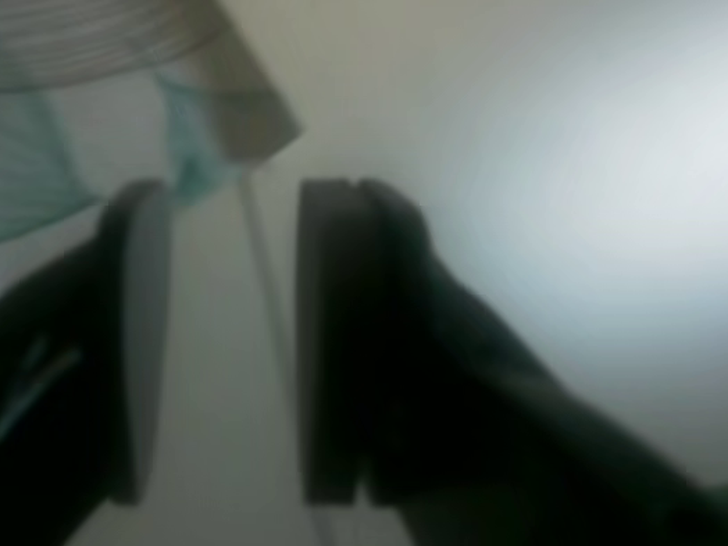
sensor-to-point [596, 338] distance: 22.8 cm
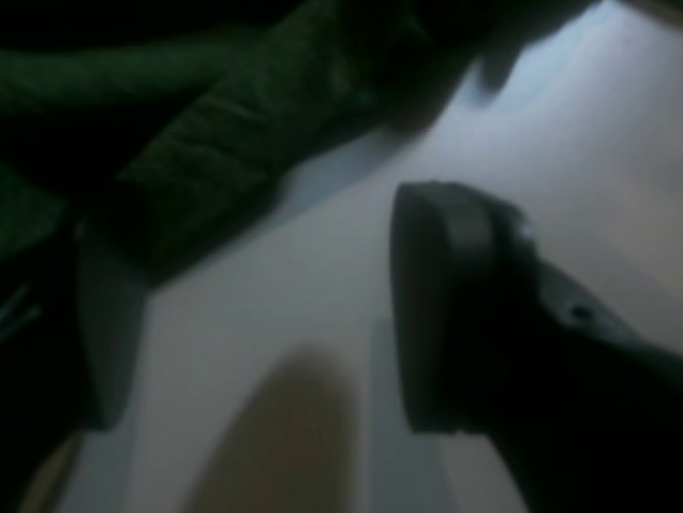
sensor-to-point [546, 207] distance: 15.4 cm
